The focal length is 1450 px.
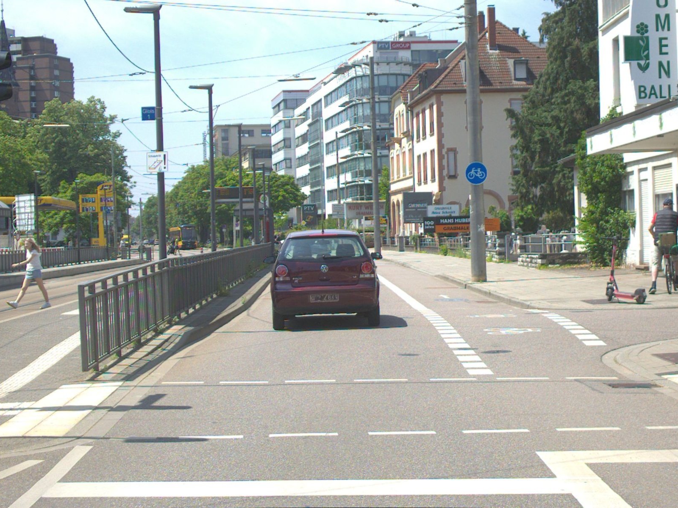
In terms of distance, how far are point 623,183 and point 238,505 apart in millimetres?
35237

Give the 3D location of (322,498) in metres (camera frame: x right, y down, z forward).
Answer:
(-0.09, 1.39, 8.32)

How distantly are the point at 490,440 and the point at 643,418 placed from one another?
67.6 inches

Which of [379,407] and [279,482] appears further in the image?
[379,407]

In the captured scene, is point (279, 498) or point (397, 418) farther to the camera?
point (397, 418)

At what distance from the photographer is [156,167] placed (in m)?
21.4

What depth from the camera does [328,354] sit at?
58.2 ft

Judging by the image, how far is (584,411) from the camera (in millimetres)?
12152

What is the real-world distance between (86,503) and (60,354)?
9455mm

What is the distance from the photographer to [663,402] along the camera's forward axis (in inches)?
503

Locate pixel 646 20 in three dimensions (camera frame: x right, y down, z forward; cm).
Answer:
(724, -546, 3405)

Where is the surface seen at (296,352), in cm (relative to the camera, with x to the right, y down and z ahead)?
(-52, 121, 1803)

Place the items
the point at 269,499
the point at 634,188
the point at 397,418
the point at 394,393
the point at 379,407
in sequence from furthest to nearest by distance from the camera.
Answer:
the point at 634,188
the point at 394,393
the point at 379,407
the point at 397,418
the point at 269,499

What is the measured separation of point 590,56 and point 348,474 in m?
56.6

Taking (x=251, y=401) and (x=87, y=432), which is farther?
(x=251, y=401)

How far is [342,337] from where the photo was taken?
796 inches

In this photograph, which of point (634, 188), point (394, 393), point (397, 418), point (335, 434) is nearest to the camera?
point (335, 434)

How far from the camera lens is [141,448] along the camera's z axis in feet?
33.8

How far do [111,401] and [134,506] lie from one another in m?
5.13

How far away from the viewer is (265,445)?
34.2ft

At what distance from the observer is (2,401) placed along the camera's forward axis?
1356cm

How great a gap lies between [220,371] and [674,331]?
275 inches

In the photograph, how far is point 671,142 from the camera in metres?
31.0
